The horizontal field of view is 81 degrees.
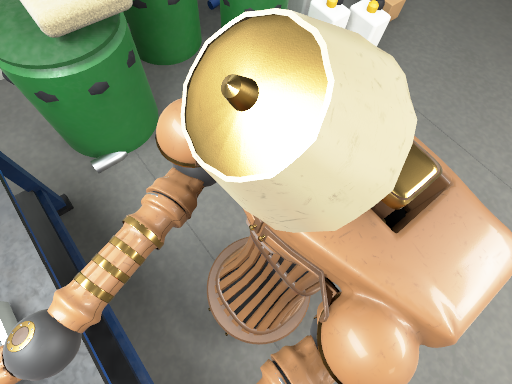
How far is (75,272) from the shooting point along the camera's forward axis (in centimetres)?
161.6

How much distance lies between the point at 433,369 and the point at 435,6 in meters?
3.612

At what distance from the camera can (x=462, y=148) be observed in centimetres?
254.4

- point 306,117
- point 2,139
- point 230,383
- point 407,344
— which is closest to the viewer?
point 306,117

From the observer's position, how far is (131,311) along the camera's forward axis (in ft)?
6.137

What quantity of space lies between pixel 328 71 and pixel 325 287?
1.236ft

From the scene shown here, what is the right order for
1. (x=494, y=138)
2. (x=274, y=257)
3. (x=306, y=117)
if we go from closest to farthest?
(x=306, y=117) → (x=274, y=257) → (x=494, y=138)

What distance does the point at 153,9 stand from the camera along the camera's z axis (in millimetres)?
2273

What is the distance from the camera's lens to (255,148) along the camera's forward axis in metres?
0.209

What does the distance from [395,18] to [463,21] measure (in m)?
0.761

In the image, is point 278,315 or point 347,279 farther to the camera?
point 278,315

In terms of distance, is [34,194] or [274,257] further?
[34,194]

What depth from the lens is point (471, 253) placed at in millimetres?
461

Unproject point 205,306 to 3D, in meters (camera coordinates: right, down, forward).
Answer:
(-0.321, 0.727, 1.907)

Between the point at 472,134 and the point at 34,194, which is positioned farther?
the point at 472,134

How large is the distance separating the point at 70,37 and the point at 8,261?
3.823 feet

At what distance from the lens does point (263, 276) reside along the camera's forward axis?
1.385 m

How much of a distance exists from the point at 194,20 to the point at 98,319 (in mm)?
2676

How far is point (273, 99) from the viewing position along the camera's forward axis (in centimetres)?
20.2

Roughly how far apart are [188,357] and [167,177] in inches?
60.76

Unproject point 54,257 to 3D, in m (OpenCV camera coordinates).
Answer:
(-1.102, 0.358, 1.642)

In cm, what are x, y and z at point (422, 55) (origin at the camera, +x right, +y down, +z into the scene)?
(166.2, -136.3, 299.9)

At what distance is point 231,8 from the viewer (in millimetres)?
2454
